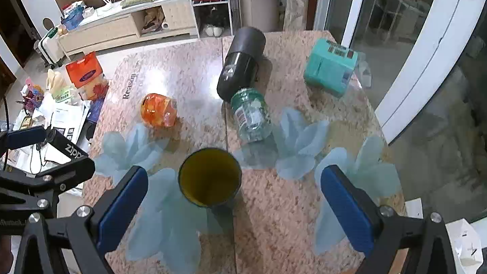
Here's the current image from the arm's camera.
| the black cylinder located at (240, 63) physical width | 7 cm |
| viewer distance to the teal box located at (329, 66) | 36 cm |
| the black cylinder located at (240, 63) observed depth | 39 cm |
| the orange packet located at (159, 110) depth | 36 cm |
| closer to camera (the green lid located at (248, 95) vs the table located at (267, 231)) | the table |
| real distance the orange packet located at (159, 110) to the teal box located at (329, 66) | 33 cm |
